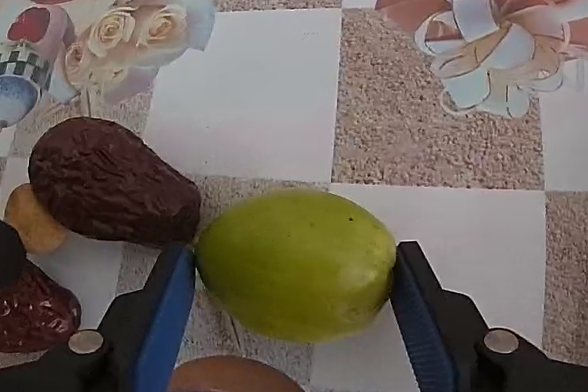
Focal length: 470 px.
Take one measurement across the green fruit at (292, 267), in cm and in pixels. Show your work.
Actual size ~ 3.7 cm
Opposite edges: (280, 337), (307, 189)
Size in the image = sqrt((307 - 280)**2 + (337 - 189)**2) = 150 px
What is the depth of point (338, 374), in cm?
12.0
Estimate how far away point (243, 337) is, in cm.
12.9
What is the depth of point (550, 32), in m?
0.140
